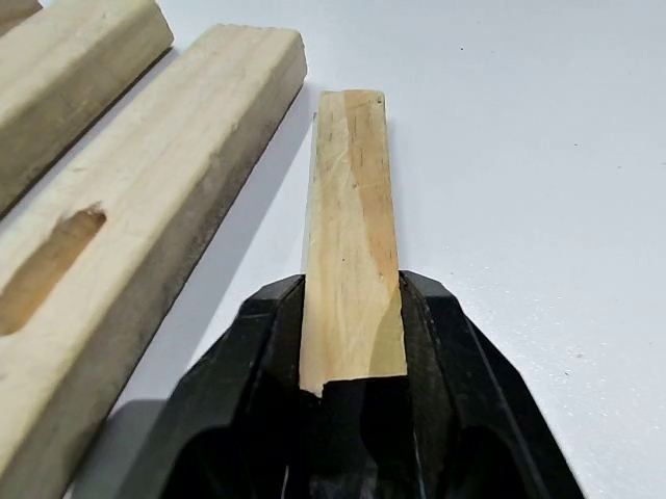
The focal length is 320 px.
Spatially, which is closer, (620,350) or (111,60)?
(620,350)

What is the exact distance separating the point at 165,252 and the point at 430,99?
0.136 metres

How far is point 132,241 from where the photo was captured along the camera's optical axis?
0.294 feet

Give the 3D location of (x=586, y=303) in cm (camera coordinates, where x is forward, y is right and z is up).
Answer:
(10.5, 8.0, -1.2)

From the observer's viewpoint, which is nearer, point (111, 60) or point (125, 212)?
point (125, 212)

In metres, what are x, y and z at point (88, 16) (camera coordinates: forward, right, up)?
(0.147, -0.121, 0.119)

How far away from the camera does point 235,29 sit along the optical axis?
0.150 metres

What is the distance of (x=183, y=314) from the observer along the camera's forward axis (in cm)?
10.3

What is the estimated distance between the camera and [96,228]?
97 mm

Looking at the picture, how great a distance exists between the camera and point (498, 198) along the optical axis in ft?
0.411

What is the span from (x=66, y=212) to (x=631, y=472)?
0.177 meters

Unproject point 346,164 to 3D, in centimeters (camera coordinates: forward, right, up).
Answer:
(11.7, 0.1, 3.8)

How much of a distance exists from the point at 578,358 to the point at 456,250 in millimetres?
50

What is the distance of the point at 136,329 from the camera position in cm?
9.2

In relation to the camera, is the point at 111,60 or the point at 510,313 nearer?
the point at 510,313

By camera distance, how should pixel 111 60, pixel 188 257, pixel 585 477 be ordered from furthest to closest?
pixel 111 60
pixel 188 257
pixel 585 477

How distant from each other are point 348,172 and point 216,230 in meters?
0.055

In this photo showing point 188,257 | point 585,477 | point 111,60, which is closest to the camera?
point 585,477

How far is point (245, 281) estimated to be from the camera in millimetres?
111

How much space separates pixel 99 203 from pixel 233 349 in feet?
0.239

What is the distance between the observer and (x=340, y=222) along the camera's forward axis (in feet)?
0.348

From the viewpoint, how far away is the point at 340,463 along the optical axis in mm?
78

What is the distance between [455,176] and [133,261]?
0.391 feet
